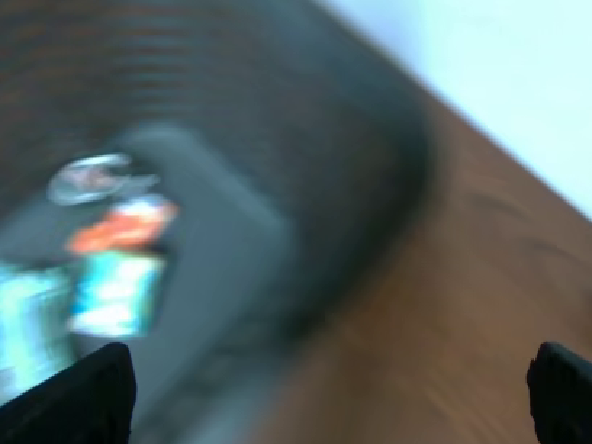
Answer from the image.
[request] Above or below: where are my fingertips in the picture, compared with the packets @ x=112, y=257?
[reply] below
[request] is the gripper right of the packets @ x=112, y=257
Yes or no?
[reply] yes
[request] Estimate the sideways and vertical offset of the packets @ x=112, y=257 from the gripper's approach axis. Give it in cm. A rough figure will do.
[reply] 20cm left / 17cm down
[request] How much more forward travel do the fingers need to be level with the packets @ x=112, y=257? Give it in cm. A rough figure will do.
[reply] roughly 30cm
